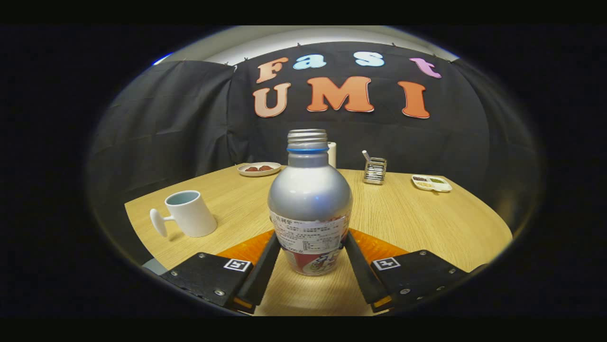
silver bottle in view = yes
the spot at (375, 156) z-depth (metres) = 0.803
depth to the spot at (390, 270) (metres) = 0.063
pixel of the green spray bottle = not in frame
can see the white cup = yes
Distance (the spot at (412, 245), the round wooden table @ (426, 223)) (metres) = 0.090
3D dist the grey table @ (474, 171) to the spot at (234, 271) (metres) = grey table not visible
